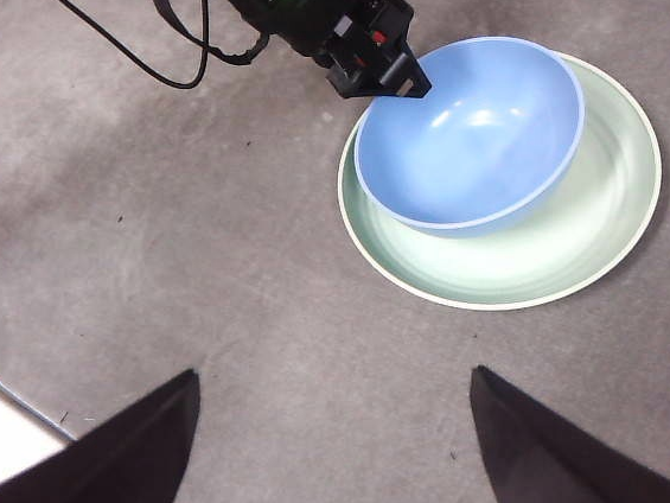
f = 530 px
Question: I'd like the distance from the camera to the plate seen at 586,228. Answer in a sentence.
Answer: The distance between the lens and the plate seen at 586,228 is 333 millimeters.

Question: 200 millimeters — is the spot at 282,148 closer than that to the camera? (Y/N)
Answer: N

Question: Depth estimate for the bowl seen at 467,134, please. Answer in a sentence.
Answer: The bowl seen at 467,134 has a depth from the camera of 380 millimeters.

